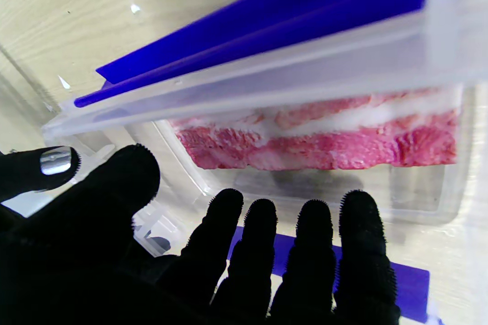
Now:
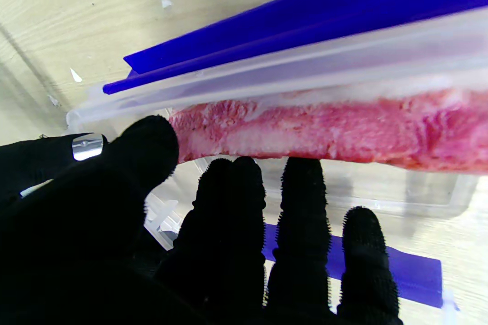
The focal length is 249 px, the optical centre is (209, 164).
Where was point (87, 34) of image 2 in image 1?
[68, 43]
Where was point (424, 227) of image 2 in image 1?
[414, 233]
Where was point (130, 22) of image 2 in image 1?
[105, 29]
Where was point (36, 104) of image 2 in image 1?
[33, 110]
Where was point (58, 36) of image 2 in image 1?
[43, 44]
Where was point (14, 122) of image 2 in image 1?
[17, 128]
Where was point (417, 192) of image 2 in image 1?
[403, 198]
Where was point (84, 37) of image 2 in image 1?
[66, 45]
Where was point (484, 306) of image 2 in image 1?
[485, 315]
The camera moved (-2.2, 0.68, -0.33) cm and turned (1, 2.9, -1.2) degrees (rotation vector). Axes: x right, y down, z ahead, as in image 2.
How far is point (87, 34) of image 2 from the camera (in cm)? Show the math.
Match in image 1: (68, 43)
Lens distortion: small
Corrected for the turn = (68, 43) rotated by (-1, -2.9, 1.2) degrees = (55, 42)
Shift in x = 55 - 87 = -32 px
Pixels from centre = 55 - 209 = -154 px
Depth = (focal length · move right - pixels from centre · move ahead) / shift = (249 · (-2.2) - (-154) · (-0.33)) / (-32) = (-547.8 - 50.82) / (-32) = -598.62 / (-32) = 18.7 cm
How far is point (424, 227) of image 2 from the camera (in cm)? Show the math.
Match in image 1: (414, 233)
Lens distortion: small
Corrected for the turn = (414, 233) rotated by (-1, -2.9, 1.2) degrees = (393, 239)
Shift in x = 393 - 424 = -31 px
Pixels from centre = 393 - 209 = 184 px
Depth = (focal length · move right - pixels from centre · move ahead) / shift = (249 · (-2.2) - 184 · (-0.33)) / (-31) = (-547.8 - (-60.72)) / (-31) = -487.08 / (-31) = 15.7 cm
